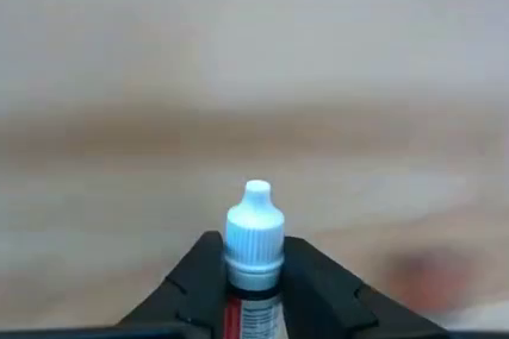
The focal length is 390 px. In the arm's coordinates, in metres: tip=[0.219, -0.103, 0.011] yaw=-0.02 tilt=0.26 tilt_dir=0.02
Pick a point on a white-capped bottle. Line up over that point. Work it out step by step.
White-capped bottle: pixel (254, 245)
Where the gripper would land: (241, 228)
Error right in the picture: about -0.008 m, ignoring height (the point only appears right of the landing spot because of the viewpoint)
Error up in the picture: about 0.014 m, ignoring height (the point only appears below the landing spot because of the viewpoint)
Picture right, in the arm's axes = (cos(yaw), sin(yaw)) = (cos(-0.02), sin(-0.02)) = (1.000, -0.020)
Picture up, in the arm's axes = (-sin(yaw), cos(yaw)) = (0.020, 1.000)
Move = error right * picture right + error up * picture up = -0.008 * (1.000, -0.020) + 0.014 * (0.020, 1.000) = (-0.008, 0.014) m
New position = tip + move = (0.219, -0.103) + (-0.008, 0.014) = (0.211, -0.089) m
Distance to move = sqrt((-0.008)^2 + 0.014^2) = 0.016 m
Lined up to begin with (within 0.02 m)? 0.016 < 0.02, so yes
